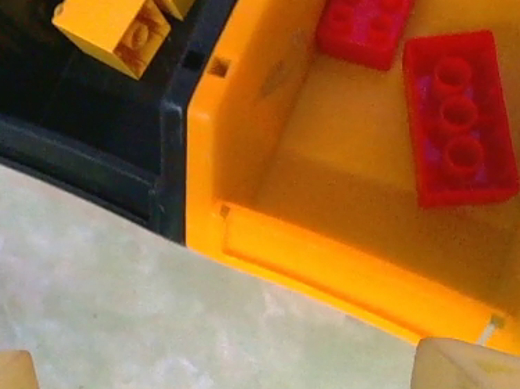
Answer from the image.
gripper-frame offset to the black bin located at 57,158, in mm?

Using the gripper's own axes, the move from the fingertips to the black bin located at 57,158 is 67 millimeters to the left, 22 millimeters down and 136 millimeters forward.

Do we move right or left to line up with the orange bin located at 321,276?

Should be right.

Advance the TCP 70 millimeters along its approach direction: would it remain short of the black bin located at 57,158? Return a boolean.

True

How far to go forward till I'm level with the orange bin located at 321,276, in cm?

Around 8.3 centimeters to go.

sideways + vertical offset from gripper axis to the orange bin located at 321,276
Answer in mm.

Shift 35 millimeters to the right and 42 millimeters down.

